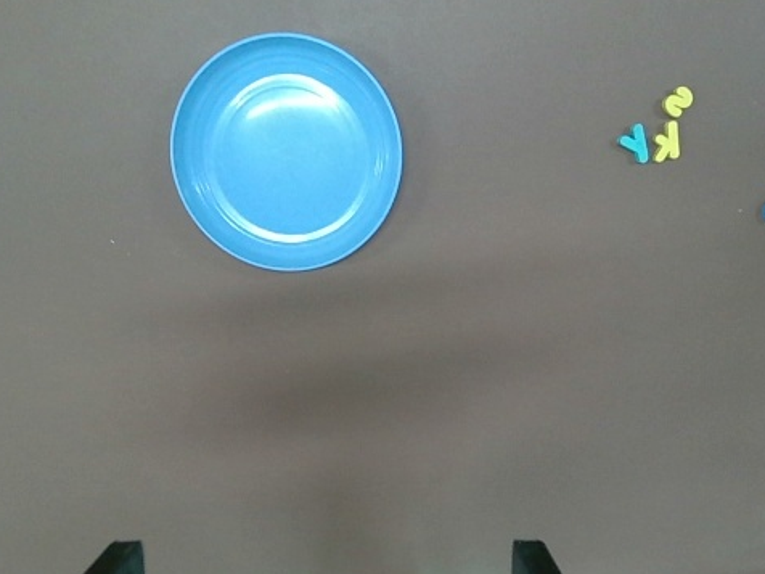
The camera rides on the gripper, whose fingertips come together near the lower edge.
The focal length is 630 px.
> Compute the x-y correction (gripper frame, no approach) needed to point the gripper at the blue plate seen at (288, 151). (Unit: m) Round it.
Left 0.06 meters and up 0.17 meters.
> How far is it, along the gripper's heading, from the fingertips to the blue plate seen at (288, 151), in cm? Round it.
40 centimeters.
